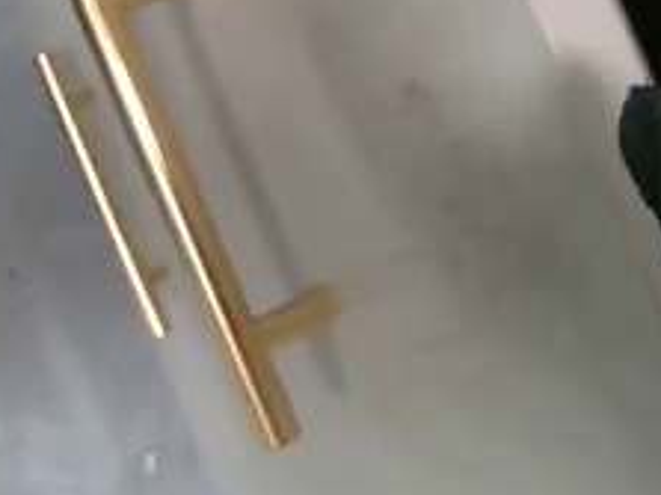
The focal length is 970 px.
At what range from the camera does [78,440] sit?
0.660 m

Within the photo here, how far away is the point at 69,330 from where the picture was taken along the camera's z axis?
66.0 centimetres

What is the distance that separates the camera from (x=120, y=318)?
67.9 cm

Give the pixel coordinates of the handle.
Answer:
[176,208]

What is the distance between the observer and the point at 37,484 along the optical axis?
64.7 cm

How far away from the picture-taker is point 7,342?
0.642 meters

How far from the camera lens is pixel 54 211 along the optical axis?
0.659 meters

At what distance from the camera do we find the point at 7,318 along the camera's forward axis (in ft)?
2.106
